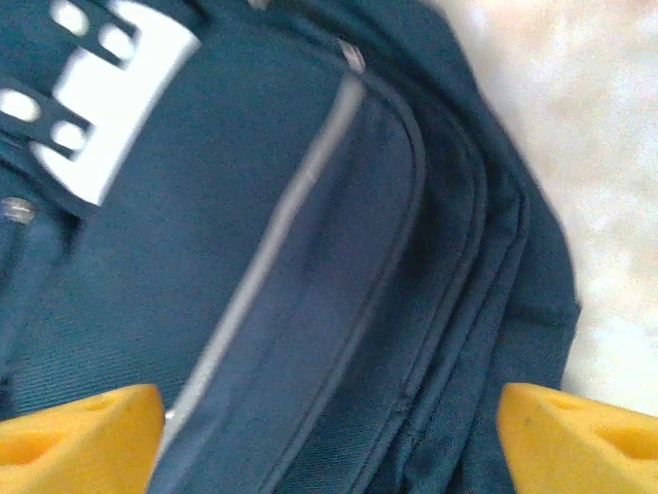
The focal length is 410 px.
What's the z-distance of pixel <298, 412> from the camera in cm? about 16.1 cm
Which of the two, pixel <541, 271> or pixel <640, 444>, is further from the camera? pixel <541, 271>
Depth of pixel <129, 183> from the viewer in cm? about 20.6 cm
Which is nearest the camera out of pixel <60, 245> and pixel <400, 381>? pixel <400, 381>
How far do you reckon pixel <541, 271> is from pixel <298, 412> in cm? about 11.5 cm
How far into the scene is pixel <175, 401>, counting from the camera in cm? about 18.2 cm
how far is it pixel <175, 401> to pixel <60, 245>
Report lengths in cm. about 11.3 cm
